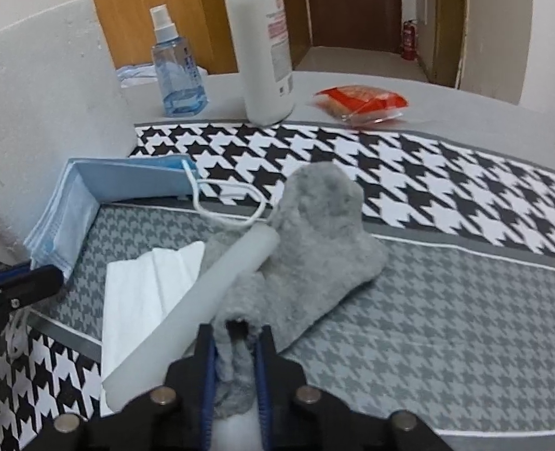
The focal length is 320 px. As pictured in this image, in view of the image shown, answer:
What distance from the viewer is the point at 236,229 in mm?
188

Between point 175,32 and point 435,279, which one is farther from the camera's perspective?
point 175,32

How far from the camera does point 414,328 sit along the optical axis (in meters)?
0.136

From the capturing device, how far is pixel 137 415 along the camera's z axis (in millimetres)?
62

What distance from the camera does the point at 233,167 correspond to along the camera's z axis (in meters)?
0.239

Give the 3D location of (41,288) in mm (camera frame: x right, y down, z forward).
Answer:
(-128, 33, 137)

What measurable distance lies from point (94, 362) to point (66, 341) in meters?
0.026

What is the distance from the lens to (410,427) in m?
0.062

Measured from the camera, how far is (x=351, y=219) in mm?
168

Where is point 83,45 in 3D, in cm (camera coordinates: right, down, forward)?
(-14.5, -14.7, 18.7)

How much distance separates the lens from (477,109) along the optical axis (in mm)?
307

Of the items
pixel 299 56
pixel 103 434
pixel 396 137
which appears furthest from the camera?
pixel 299 56

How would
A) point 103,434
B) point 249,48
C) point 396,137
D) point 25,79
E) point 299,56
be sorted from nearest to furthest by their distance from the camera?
point 103,434 < point 25,79 < point 249,48 < point 396,137 < point 299,56

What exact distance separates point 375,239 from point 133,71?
4.972 ft

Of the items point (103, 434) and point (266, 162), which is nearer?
point (103, 434)

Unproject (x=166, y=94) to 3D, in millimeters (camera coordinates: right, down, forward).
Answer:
(-115, -145, 311)

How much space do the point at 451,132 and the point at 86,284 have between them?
32.8cm

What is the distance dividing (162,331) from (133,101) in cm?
37.9

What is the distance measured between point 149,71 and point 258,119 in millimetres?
1257

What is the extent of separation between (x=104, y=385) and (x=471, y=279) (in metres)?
0.193

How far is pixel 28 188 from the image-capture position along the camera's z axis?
0.544 ft

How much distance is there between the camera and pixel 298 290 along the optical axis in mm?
144

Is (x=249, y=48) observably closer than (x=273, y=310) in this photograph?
No
